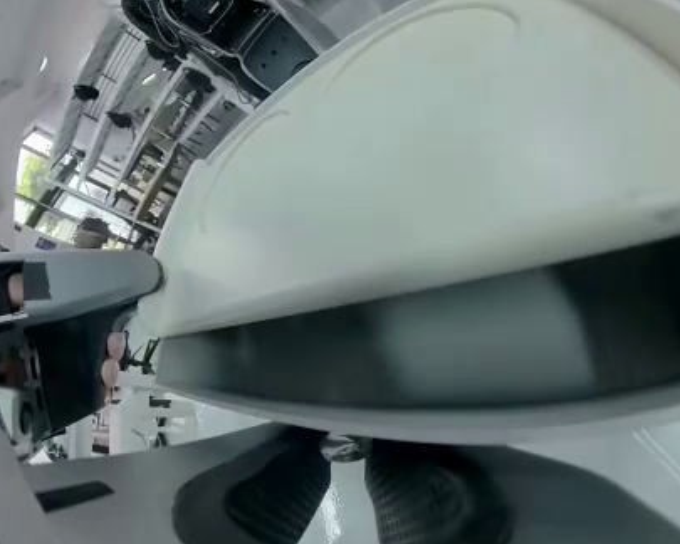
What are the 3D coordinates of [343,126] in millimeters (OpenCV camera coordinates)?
(1, -49, 80)

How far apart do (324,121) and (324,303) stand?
7.1cm

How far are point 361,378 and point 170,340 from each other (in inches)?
4.79

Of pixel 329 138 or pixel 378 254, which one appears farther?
pixel 329 138

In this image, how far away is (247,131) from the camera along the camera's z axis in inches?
5.85

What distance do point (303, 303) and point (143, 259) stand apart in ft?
0.397

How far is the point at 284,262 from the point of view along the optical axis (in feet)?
0.235

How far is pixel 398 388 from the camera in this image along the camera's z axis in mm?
105

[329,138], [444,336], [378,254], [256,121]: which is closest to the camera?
[378,254]

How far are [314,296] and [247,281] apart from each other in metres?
0.032

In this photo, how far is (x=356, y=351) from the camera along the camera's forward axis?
11.8 centimetres

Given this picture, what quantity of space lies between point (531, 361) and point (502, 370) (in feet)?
0.041

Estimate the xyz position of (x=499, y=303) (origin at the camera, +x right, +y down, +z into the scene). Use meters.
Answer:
(0.068, 0.013, 0.096)

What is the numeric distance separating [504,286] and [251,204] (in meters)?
0.113

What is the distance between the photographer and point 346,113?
82mm

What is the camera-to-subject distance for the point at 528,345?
0.087m

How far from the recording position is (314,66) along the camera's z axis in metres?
0.118

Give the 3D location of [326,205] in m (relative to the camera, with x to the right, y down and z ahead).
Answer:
(-0.004, -0.018, 0.069)

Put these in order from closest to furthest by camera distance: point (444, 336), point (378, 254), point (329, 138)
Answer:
1. point (378, 254)
2. point (329, 138)
3. point (444, 336)

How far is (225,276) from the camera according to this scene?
0.093 meters

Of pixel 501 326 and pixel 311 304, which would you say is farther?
pixel 501 326

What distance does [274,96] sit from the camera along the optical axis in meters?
0.133

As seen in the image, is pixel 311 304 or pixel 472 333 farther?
pixel 472 333
